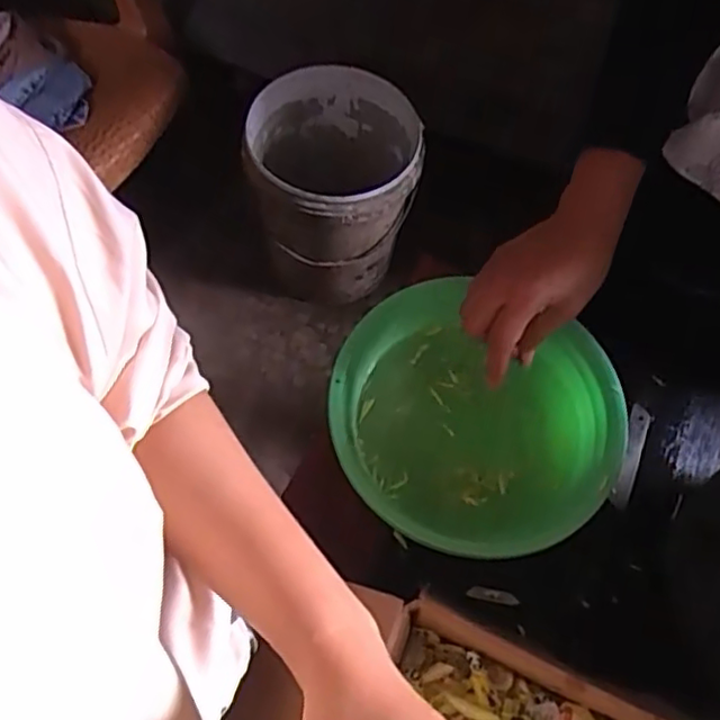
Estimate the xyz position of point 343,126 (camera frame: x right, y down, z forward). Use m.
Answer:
(-0.032, -0.452, 1.356)

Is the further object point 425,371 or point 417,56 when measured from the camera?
point 417,56

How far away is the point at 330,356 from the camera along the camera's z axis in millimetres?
1383

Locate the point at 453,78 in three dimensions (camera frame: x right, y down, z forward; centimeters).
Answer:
(18.0, -54.0, 134.3)

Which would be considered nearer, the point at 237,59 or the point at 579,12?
the point at 579,12

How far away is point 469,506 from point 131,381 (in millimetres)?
329

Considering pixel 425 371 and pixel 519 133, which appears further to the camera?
pixel 519 133

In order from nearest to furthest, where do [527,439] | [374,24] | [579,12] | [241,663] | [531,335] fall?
[241,663], [531,335], [527,439], [579,12], [374,24]

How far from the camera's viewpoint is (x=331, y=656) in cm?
28.0

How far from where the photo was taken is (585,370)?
0.59 m

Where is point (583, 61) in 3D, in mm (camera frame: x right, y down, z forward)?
(393, -526, 1235)

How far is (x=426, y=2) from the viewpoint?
1224 mm

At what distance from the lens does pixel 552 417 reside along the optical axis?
1.936 ft

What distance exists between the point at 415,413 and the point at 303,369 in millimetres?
807

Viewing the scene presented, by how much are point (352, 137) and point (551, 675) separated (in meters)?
1.14

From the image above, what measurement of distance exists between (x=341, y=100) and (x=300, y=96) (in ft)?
0.26

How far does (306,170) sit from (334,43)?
1.065 feet

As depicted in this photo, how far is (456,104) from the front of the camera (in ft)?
4.58

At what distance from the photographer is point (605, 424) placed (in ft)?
1.89

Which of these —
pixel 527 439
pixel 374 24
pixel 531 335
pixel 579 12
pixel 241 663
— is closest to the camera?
pixel 241 663

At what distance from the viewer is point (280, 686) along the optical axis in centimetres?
45.8

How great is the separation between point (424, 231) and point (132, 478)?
1470 mm

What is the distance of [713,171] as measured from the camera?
574 mm
